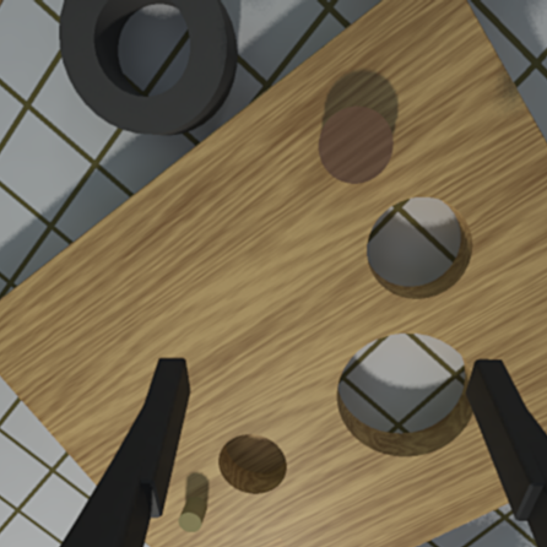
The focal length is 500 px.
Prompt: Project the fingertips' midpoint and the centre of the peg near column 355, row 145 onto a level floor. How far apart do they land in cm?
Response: 5.8

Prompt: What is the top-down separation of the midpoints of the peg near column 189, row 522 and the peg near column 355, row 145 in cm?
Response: 16.0

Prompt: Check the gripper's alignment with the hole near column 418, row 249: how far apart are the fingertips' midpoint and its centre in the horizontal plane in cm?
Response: 3.8

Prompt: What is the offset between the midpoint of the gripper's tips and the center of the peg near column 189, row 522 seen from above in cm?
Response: 10.6

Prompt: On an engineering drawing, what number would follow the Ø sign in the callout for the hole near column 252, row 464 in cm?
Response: 2.9

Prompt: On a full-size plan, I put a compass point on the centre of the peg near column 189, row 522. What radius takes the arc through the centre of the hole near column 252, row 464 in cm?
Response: 3.3

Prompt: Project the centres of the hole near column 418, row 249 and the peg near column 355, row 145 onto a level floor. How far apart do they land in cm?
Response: 4.2

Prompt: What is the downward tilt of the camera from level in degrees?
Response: 74

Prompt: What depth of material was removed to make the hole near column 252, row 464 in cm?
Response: 1.4

